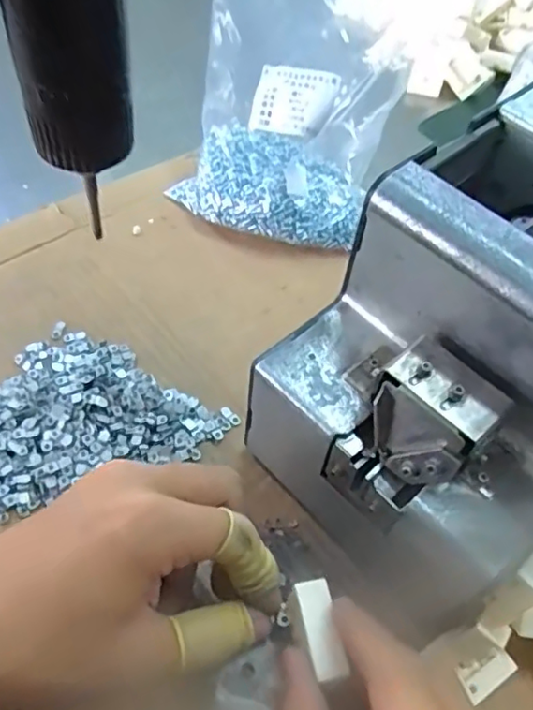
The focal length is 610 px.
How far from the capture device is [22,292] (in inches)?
14.42

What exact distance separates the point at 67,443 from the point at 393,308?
0.171 m

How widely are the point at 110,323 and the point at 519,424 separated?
0.753ft

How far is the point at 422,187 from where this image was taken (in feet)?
0.733

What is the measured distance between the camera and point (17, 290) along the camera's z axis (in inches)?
14.45

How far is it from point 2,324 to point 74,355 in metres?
0.053

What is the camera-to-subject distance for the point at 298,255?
0.399m

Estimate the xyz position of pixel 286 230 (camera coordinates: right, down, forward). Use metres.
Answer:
(0.013, -0.080, 0.391)

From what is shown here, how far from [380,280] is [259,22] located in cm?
22.5

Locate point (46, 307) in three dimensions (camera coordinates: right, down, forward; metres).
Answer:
(-0.130, -0.028, 0.360)

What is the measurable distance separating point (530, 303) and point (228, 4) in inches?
11.40

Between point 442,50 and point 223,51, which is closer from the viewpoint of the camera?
point 223,51

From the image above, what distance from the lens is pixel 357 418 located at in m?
0.242

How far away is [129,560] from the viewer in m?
0.200

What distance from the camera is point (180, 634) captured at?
0.706 feet

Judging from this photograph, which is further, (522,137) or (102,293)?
(102,293)

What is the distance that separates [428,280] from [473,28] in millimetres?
414

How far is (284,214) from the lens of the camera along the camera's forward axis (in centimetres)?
38.8

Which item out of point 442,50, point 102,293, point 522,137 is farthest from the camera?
point 442,50

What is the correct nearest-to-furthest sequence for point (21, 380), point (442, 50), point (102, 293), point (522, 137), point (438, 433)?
point (438, 433) → point (522, 137) → point (21, 380) → point (102, 293) → point (442, 50)

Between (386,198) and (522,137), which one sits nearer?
(386,198)

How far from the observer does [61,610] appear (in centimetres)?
19.4

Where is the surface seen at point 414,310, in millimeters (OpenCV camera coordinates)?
(60, -18, 246)
